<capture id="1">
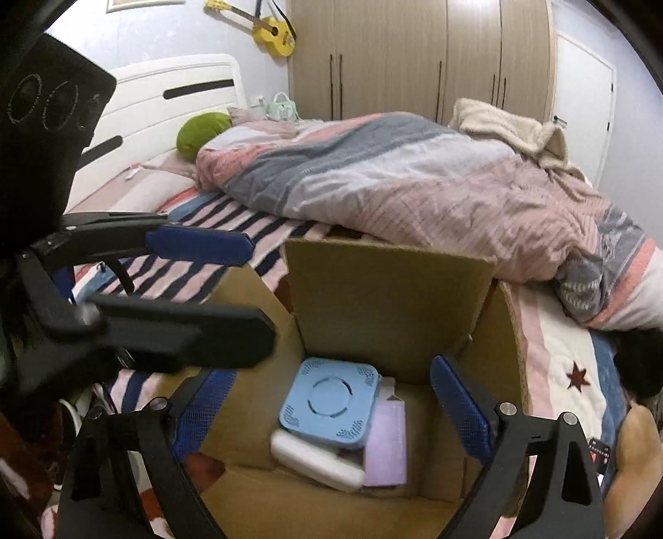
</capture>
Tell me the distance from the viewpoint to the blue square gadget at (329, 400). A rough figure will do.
approximately 212 millimeters

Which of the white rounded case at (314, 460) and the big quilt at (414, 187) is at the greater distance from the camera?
the big quilt

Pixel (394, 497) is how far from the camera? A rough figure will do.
approximately 167 millimeters

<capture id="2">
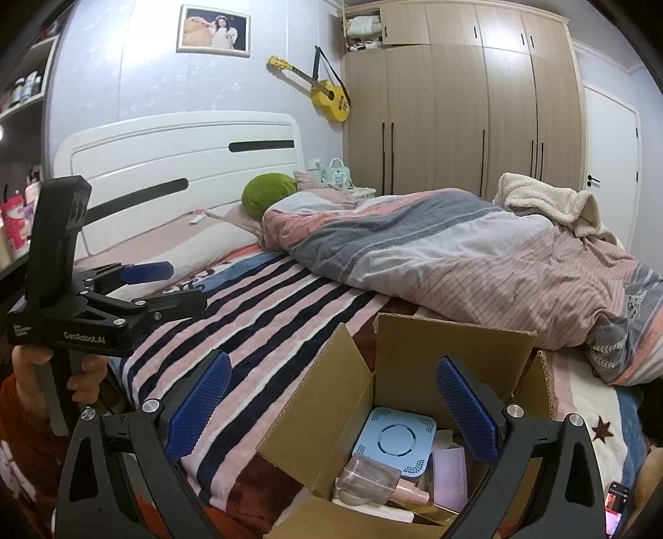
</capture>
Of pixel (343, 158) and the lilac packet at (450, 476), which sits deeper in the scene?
pixel (343, 158)

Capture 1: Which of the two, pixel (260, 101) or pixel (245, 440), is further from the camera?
pixel (260, 101)

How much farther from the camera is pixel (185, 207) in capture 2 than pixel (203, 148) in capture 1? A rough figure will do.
369 millimeters

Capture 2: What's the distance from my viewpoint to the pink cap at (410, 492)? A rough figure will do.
approximately 164 millimeters

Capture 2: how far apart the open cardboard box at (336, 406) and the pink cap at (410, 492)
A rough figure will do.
approximately 115 millimeters

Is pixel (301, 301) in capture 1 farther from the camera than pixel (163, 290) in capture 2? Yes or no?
no

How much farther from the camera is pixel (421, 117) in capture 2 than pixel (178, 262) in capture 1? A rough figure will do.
1206 millimeters

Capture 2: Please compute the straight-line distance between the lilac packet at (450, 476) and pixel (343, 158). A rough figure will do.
approximately 2417 millimeters

